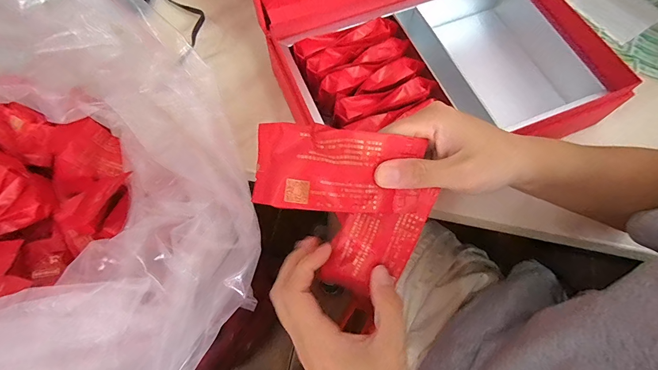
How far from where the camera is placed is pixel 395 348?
8.63 inches

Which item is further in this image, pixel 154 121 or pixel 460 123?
pixel 154 121

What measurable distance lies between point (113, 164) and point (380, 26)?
1.175 feet

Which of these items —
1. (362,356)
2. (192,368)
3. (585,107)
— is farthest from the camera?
(585,107)

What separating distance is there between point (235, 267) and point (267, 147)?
0.395 feet

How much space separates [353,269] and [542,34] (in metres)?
0.417

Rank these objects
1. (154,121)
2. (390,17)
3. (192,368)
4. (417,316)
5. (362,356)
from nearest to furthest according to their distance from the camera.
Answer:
1. (362,356)
2. (192,368)
3. (154,121)
4. (390,17)
5. (417,316)

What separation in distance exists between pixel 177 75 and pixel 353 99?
0.183m

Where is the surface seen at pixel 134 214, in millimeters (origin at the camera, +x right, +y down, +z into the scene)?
(-187, 28, 325)

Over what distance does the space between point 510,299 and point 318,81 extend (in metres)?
0.355

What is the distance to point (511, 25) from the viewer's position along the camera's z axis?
0.479 metres

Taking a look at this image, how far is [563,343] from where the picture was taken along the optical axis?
26.0cm

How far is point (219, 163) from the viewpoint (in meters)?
0.334

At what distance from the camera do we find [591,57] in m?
0.404

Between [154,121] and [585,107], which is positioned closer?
[154,121]

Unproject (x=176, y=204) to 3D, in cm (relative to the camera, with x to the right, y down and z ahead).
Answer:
(-14.0, 1.8, 31.1)

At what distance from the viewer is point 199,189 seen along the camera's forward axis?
1.044 feet

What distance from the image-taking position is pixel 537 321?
0.300m

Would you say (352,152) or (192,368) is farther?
(192,368)

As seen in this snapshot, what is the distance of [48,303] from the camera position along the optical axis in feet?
0.813

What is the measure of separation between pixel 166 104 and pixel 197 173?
0.251 ft

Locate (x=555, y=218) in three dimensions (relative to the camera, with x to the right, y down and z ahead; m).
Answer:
(0.252, 0.037, 0.377)

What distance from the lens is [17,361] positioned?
8.67 inches
